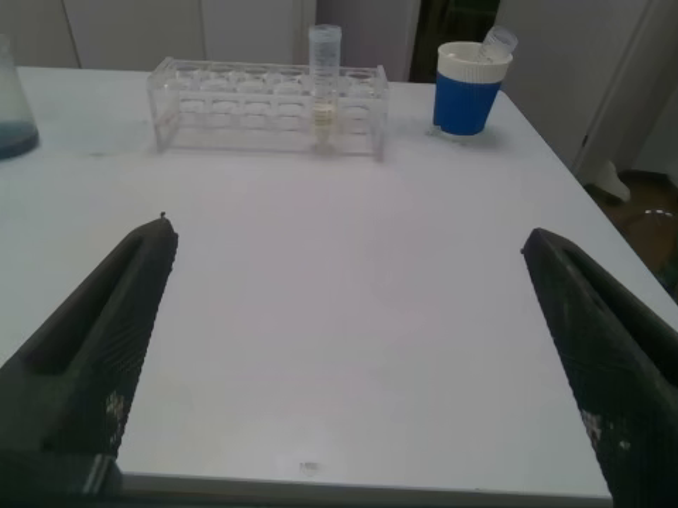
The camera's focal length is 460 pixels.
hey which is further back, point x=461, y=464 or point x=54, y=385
point x=461, y=464
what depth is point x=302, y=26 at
105.3 cm
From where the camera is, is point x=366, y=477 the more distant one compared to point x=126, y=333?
yes
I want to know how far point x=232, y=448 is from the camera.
23.3 cm
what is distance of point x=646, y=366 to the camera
7.7 cm
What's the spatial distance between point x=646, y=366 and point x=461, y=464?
18.3 cm
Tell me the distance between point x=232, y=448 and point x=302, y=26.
103.2 cm
